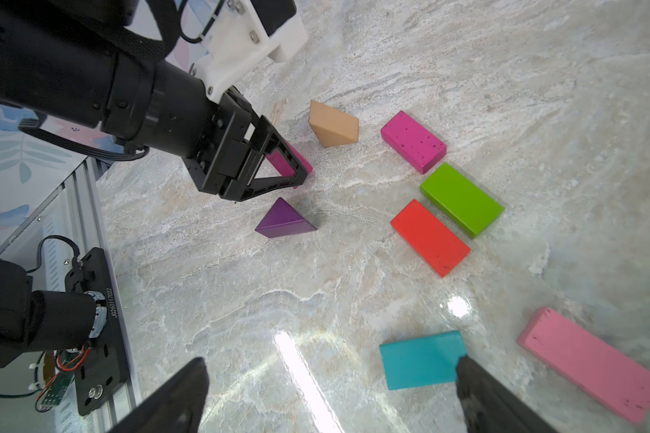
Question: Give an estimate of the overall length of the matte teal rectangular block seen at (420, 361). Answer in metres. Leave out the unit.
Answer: 0.060

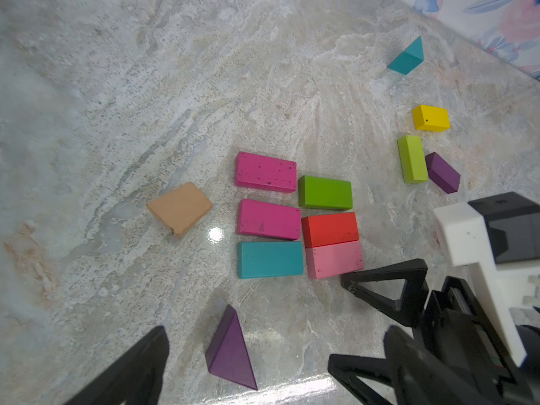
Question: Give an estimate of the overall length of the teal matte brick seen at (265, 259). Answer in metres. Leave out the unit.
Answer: 0.061

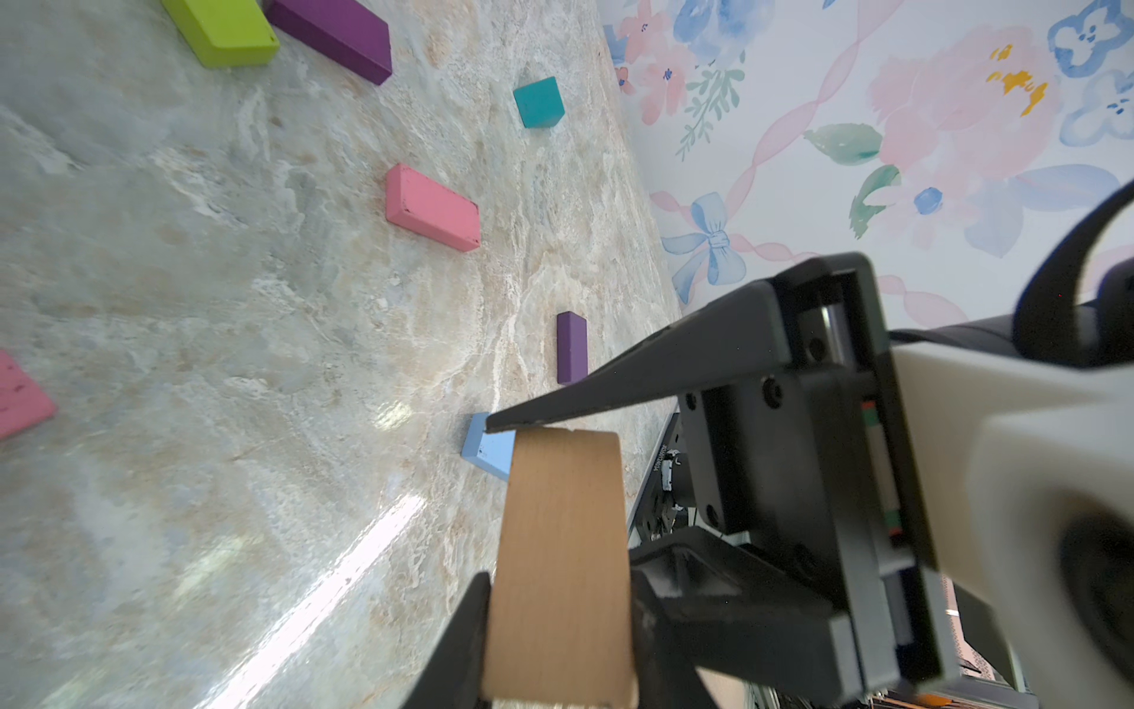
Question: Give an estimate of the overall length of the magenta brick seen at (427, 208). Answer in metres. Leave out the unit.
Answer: 0.062

